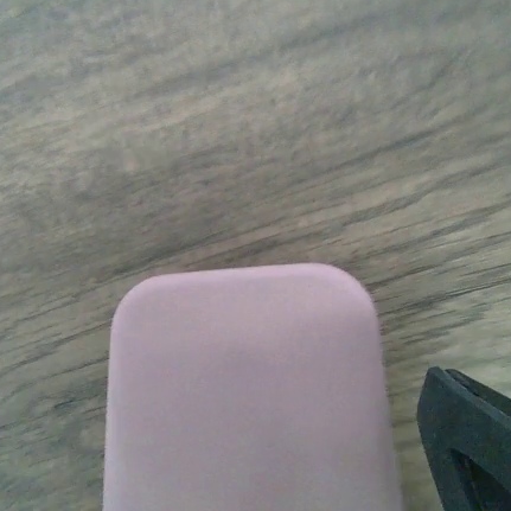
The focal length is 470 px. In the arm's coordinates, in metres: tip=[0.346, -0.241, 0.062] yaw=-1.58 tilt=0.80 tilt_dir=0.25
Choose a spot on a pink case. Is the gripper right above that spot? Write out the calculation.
Pink case: at (248, 404)
Where the gripper would land: (224, 398)
Gap right in the image ≈ 0.005 m
Gap up in the image ≈ -0.002 m
Image right, in the arm's axes = (cos(yaw), sin(yaw)) = (cos(-1.58), sin(-1.58)) = (-0.009, -1.000)
Image up, in the arm's axes = (-sin(yaw), cos(yaw)) = (1.000, -0.009)
Move = gap right · image right + gap up · image up = 0.005 · (-0.009, -1.000) + (-0.002) · (1.000, -0.009) = (-0.002, -0.005) m
Goal = tip + move = (0.346, -0.241) + (-0.002, -0.005) = (0.344, -0.246) m
Distance to move = √((-0.002)² + (-0.005)²) = 0.005 m
Lined up (within 0.02 m)? 0.005 < 0.02, so yes
